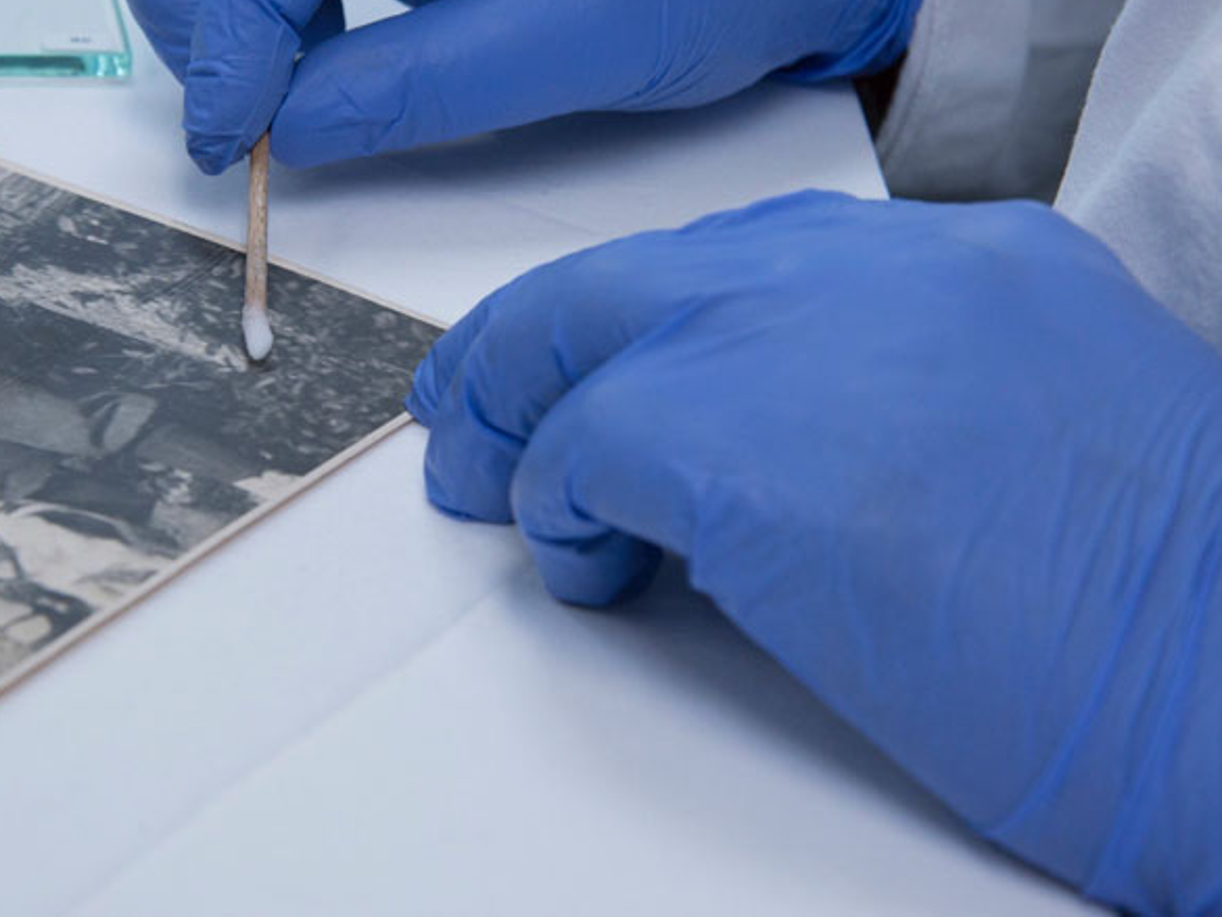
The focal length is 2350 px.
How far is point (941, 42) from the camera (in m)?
0.531
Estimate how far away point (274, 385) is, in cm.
41.8
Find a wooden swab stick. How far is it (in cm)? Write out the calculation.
Location: (257, 257)
Endpoints: (255, 362), (260, 138)
Size in the image = √((260 − 255)² + (362 − 138)²) = 224 px
Actual size ≈ 4.1 cm
Depth = focal length × actual size / size in the image = 2350 × 4.1 / 224 = 43.0 cm
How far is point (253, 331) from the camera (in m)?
0.423
